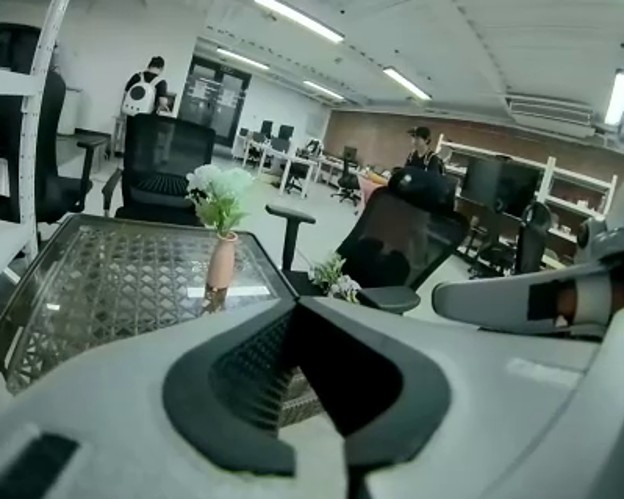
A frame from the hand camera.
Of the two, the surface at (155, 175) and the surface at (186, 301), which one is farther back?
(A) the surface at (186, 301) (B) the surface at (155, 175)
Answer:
B
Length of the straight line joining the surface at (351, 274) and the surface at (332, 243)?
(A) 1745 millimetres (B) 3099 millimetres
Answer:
A
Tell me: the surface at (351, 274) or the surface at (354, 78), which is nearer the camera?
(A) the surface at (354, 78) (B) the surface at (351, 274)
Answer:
B
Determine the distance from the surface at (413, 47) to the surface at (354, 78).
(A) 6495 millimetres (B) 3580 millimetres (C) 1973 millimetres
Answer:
C
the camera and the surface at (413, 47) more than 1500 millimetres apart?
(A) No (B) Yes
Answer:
B
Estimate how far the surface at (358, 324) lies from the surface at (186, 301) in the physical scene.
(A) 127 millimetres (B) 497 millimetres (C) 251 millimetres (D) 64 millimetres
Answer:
B
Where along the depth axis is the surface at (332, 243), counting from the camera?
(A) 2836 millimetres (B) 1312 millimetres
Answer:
A
